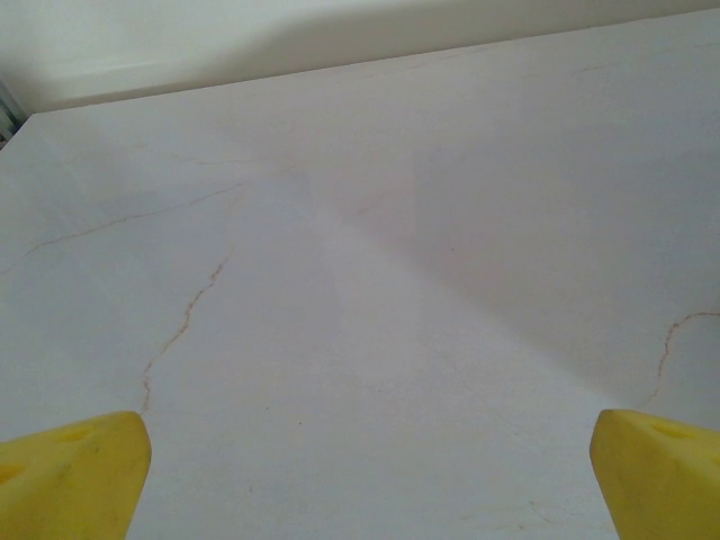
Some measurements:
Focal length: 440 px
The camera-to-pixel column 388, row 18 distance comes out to 15.7 inches.
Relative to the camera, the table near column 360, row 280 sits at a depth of 8.6 inches.
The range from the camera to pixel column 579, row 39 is 14.5 inches.
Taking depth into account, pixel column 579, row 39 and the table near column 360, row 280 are 12.2 inches apart.
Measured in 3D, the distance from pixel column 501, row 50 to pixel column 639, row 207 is 8.4 inches.
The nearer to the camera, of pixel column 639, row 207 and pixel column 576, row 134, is pixel column 639, row 207.
